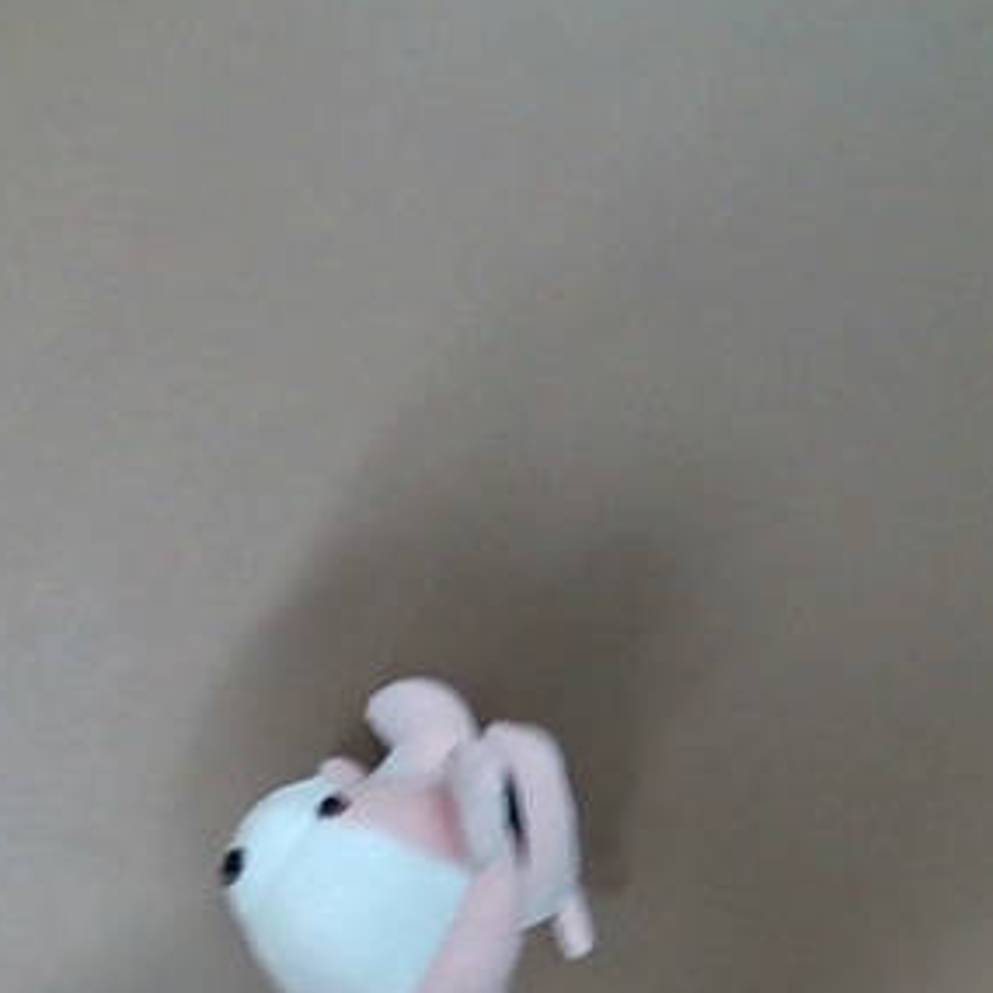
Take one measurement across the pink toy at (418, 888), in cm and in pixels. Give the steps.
Physical span ≈ 10.4 cm
Edge pixels: (317, 777), (508, 986)
Span in pixels = √((508 - 317)² + (986 - 777)²) = 283 px
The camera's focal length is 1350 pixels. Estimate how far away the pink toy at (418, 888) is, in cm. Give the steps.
Depth = focal length × physical span / span in pixels = 1350 × 10.4 / 283 = 49.6 cm
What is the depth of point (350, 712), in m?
0.618
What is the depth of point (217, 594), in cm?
60.4
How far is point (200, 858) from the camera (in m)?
0.653
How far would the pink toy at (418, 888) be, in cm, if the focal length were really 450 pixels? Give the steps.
Depth = focal length × physical span / span in pixels = 450 × 10.4 / 283 = 16.5 cm
